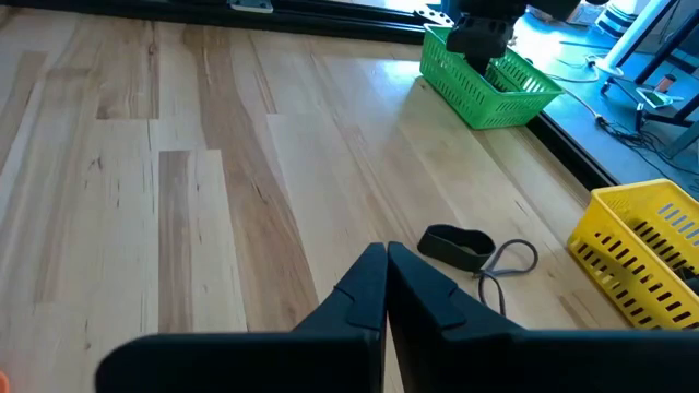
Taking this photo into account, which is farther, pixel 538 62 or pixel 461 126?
pixel 538 62

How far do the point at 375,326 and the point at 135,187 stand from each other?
9.42 inches

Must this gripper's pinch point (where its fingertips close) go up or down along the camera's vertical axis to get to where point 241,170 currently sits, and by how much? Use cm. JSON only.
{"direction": "up", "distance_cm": 3.9}

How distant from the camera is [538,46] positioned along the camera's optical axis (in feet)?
11.316

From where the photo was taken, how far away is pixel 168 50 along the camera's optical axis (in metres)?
0.361

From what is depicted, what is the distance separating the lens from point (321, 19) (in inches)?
18.51

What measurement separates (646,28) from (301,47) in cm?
414.2

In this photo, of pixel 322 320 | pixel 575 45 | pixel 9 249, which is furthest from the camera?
pixel 575 45

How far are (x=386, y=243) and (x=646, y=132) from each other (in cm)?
325.6

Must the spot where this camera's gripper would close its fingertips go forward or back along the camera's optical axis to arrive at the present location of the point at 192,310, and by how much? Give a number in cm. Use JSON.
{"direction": "forward", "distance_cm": 8.6}

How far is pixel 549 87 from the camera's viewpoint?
413 millimetres

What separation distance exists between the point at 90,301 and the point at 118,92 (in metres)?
0.195

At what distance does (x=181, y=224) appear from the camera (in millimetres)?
230

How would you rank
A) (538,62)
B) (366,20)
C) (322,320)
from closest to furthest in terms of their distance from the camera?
(322,320) < (366,20) < (538,62)

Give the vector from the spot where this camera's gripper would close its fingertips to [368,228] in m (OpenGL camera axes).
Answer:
(-0.002, -0.005, -0.159)

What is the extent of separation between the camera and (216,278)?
211 mm

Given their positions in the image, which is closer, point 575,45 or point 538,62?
point 538,62

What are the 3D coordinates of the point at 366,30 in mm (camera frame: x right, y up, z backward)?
(13, 234, -496)

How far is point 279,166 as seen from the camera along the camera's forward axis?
28.8cm

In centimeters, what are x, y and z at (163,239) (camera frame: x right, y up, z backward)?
(-12.0, -2.6, -22.0)

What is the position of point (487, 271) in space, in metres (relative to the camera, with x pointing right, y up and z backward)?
(0.098, -0.055, -0.265)

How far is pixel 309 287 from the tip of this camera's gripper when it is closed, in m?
0.126

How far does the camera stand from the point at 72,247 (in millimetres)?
202

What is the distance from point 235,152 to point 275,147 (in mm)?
34

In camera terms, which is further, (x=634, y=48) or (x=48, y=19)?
(x=634, y=48)

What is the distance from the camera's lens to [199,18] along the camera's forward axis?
0.409 m

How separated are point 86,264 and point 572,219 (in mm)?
384
